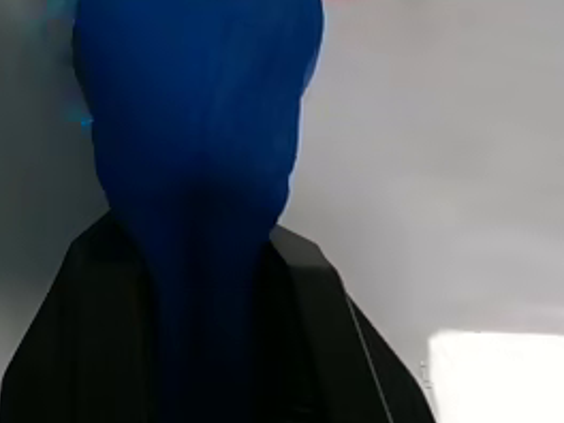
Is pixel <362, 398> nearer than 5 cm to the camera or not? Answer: No.
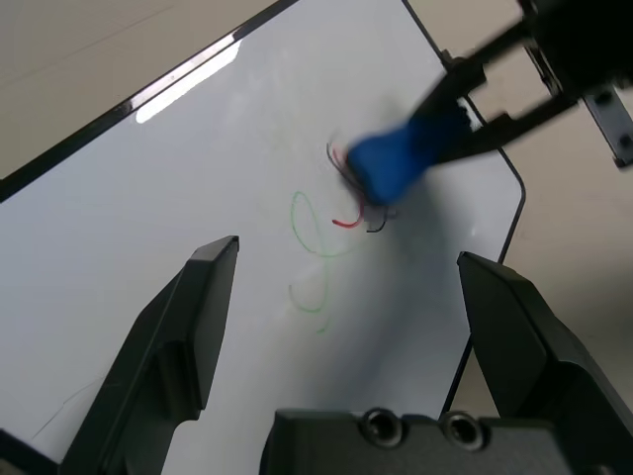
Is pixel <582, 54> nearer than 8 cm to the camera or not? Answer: No.
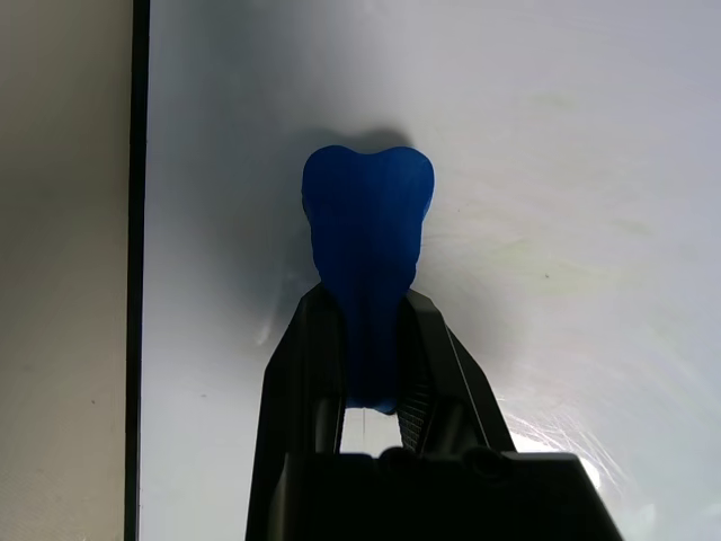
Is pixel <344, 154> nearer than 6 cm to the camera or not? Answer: No.
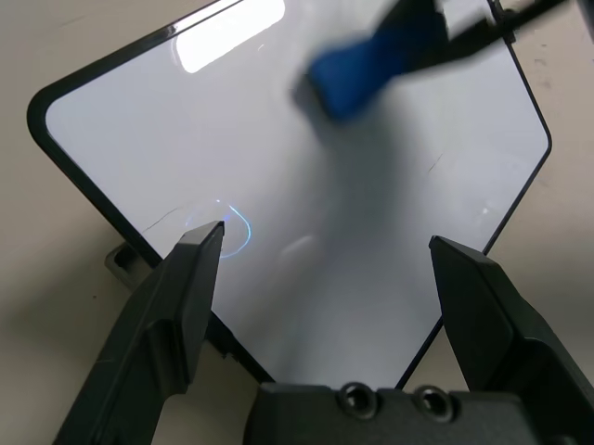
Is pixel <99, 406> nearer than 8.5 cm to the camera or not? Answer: Yes.
